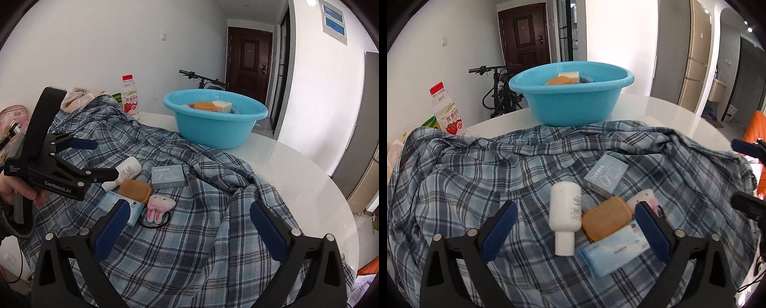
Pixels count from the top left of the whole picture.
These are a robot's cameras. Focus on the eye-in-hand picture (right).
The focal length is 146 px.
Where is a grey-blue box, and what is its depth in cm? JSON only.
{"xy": [606, 175], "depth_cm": 20.9}
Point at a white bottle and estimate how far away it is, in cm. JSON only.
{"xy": [566, 213], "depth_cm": 15.3}
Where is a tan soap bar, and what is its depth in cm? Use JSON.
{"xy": [606, 219], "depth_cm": 16.1}
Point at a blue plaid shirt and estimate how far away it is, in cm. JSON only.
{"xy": [470, 170], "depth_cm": 21.8}
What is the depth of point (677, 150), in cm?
22.3
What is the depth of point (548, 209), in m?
0.20
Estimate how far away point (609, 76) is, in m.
0.37
